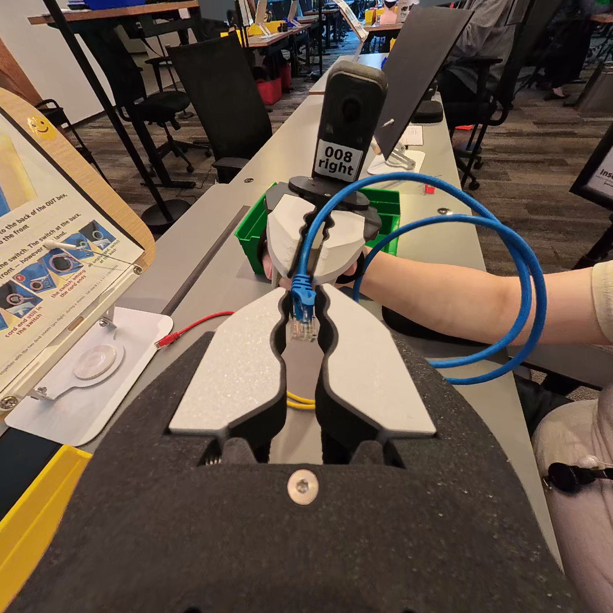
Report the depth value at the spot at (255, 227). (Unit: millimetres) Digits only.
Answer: 535
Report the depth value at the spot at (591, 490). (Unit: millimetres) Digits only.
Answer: 303
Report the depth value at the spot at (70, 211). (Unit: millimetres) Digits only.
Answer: 314
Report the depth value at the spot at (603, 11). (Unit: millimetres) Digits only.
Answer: 2734
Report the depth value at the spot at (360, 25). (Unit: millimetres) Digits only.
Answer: 1732
